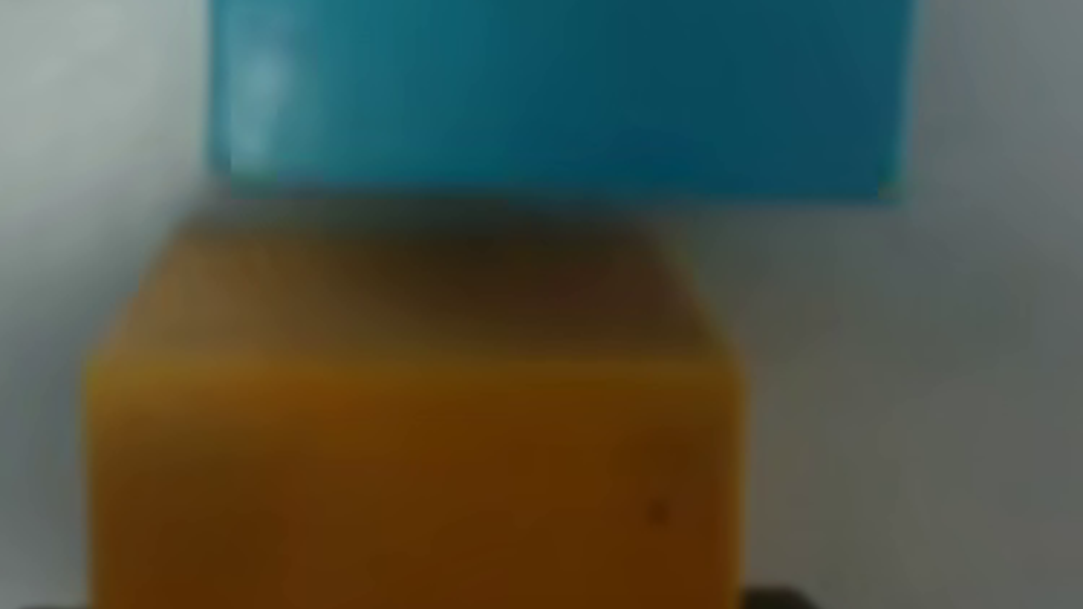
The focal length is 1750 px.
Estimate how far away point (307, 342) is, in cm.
11.4
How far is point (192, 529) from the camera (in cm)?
11.0
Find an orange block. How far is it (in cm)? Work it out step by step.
Pixel: (417, 474)
Edge pixels: (93, 581), (734, 581)
Size in the image = 734 − 93 = 641 px
Actual size ≈ 4.1 cm
Depth = focal length × actual size ÷ size in the image = 1750 × 4.1 ÷ 641 = 11.2 cm
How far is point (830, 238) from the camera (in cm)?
13.9
